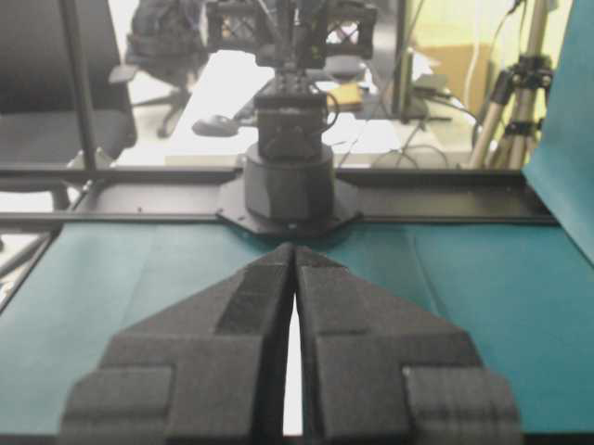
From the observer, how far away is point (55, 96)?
6.718 ft

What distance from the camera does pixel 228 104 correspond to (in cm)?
159.8

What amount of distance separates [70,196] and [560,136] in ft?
2.343

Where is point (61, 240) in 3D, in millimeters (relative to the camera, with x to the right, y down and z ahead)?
(-287, 12, 748)

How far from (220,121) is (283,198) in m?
0.734

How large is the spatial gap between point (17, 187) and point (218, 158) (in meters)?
0.456

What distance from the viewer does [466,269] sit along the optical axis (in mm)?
717

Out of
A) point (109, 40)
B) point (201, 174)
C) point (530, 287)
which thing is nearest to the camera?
point (530, 287)

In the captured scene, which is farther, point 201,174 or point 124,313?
point 201,174

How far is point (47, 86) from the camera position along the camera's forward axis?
2028 millimetres

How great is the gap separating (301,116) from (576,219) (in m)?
0.382

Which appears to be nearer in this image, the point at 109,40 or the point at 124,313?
the point at 124,313

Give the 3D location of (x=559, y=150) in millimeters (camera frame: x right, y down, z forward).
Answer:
(374, -114, 849)

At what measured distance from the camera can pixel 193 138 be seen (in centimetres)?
138.0

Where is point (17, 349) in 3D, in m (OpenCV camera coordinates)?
(-0.261, 0.112, 0.570)

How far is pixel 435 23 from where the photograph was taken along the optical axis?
8.207 ft

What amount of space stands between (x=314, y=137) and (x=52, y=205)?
1.323 feet

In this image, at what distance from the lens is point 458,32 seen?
8.097ft

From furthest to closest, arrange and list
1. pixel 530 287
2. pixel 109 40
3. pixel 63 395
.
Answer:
pixel 109 40
pixel 530 287
pixel 63 395

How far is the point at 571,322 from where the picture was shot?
632mm

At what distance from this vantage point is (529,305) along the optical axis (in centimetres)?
65.6

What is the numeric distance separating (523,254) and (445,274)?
0.120 metres

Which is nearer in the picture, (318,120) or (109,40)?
(318,120)
